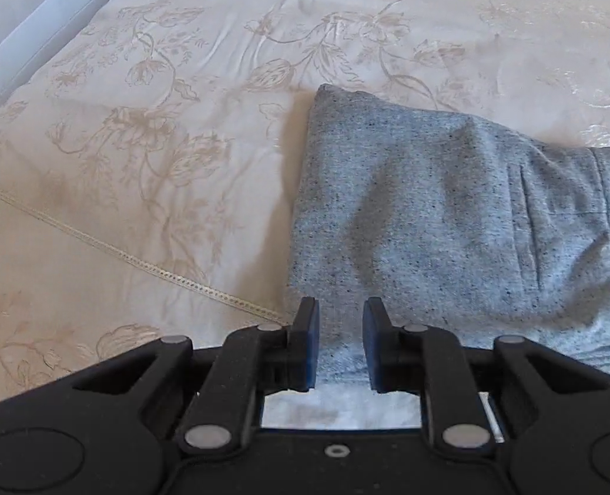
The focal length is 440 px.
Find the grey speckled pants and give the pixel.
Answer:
(463, 228)

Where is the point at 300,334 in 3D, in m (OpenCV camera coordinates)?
(-0.001, 0.023, 0.111)

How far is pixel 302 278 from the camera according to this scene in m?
0.321

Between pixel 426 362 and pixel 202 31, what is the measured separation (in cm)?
54.4

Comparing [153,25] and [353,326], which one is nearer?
[353,326]

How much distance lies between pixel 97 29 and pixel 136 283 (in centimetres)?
47.3

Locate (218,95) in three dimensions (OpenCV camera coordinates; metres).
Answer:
(-0.095, -0.160, 0.440)

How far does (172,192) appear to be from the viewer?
391 mm

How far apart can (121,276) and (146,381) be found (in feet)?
1.022

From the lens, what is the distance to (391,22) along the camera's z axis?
18.67 inches

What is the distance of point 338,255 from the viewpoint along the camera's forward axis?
32.7 centimetres

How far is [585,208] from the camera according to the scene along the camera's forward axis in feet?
0.999

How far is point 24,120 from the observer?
1.621 ft

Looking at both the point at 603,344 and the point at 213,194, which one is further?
the point at 213,194

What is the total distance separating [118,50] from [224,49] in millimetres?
173

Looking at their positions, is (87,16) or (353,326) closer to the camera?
(353,326)

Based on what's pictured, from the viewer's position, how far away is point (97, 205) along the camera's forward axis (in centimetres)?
40.1

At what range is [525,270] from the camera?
0.948 feet
